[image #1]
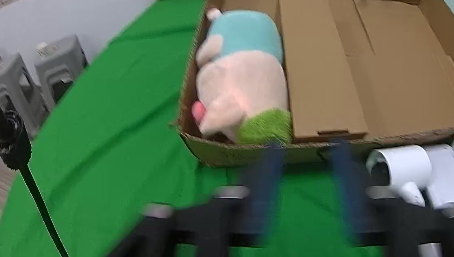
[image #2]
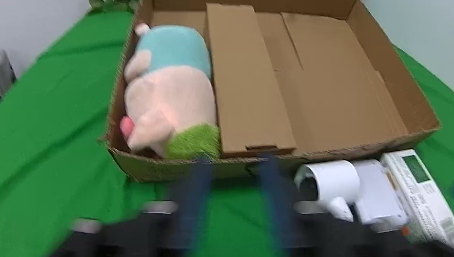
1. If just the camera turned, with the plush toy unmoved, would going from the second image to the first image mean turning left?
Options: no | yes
yes
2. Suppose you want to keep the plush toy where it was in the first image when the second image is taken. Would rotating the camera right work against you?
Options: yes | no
yes
